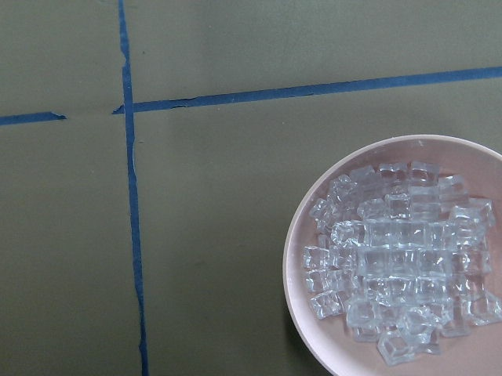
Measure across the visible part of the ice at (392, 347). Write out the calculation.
True span ≈ 2.4 cm
Endpoints: (380, 351), (407, 344)
Span in the image = √((407 - 380)² + (351 - 344)²) = 28 px
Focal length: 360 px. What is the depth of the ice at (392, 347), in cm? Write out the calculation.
Distance = focal length × true span / span in the image = 360 × 2.4 / 28 = 30.9 cm
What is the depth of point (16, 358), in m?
0.416
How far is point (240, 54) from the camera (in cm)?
37.9
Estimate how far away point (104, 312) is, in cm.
40.1
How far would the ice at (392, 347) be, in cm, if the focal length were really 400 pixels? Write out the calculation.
Distance = focal length × true span / span in the image = 400 × 2.4 / 28 = 34.3 cm
